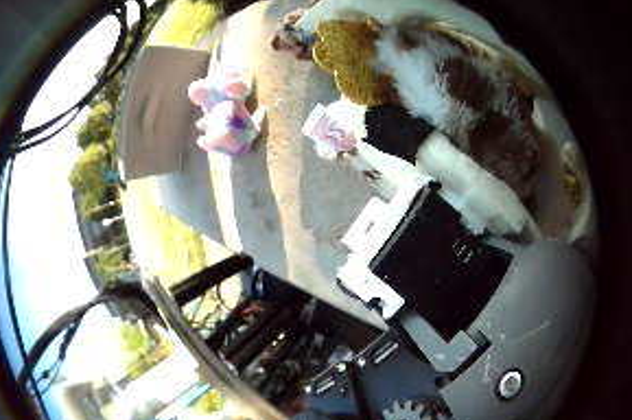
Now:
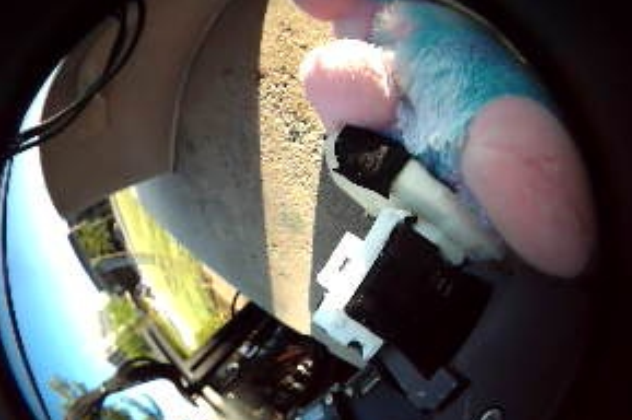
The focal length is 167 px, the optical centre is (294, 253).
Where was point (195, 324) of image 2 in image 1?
hidden
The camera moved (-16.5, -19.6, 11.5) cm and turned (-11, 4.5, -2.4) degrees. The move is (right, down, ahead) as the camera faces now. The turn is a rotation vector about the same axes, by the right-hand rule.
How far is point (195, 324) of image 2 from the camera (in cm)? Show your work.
Same point in image 1: hidden, so can't triangulate
Depth by eye ≈ 387.2 cm
